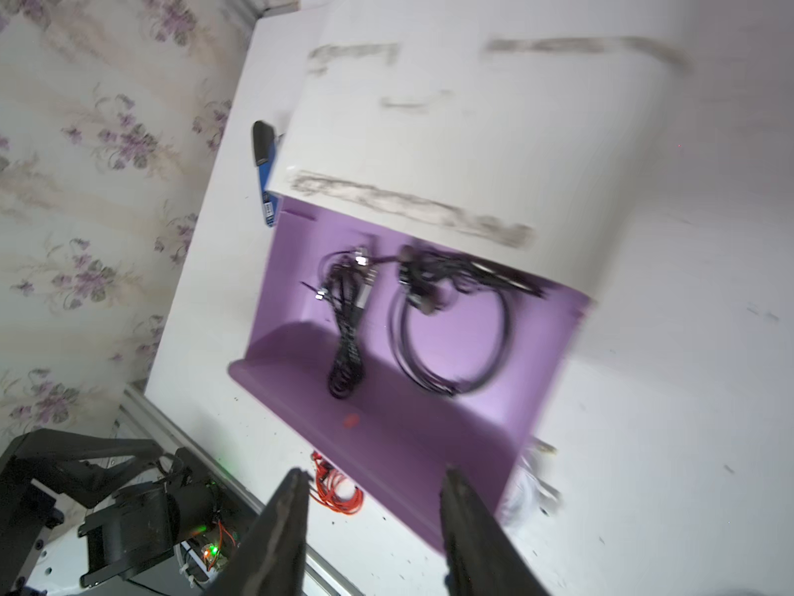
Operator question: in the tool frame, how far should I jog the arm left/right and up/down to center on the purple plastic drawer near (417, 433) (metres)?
right by 0.031 m, down by 0.087 m
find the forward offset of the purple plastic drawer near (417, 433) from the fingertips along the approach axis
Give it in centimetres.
around 9.8 cm
